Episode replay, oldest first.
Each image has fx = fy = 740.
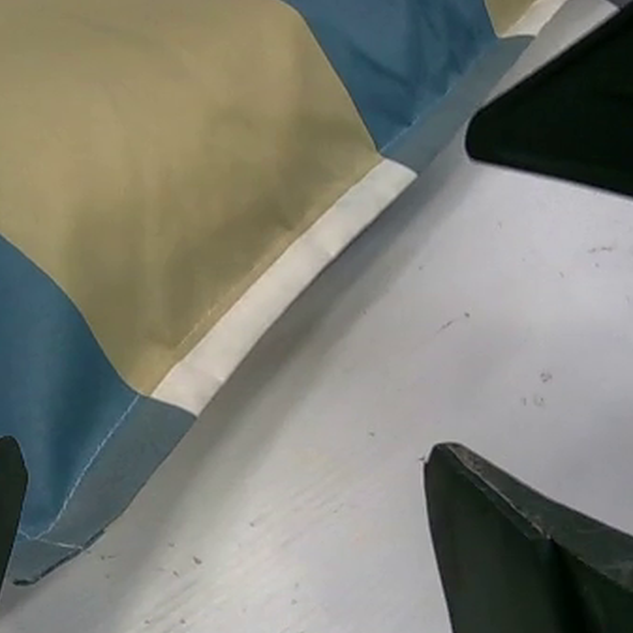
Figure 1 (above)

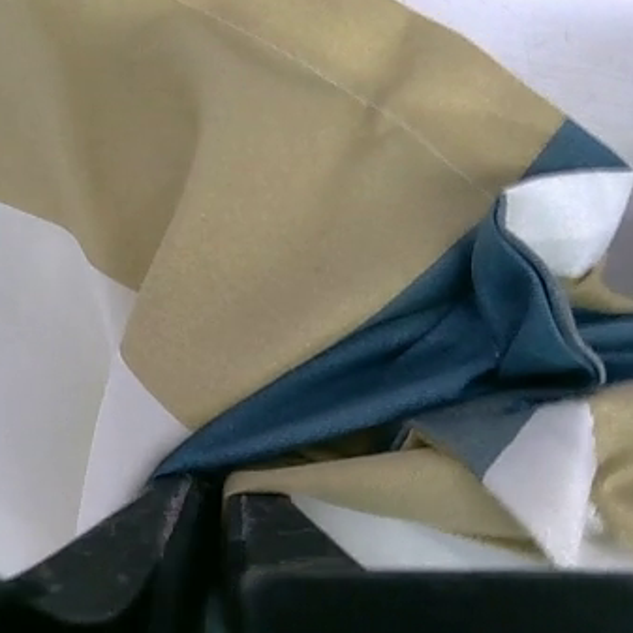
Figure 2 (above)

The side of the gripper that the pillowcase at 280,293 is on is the right.
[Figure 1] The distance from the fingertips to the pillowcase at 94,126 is 17.6 centimetres.
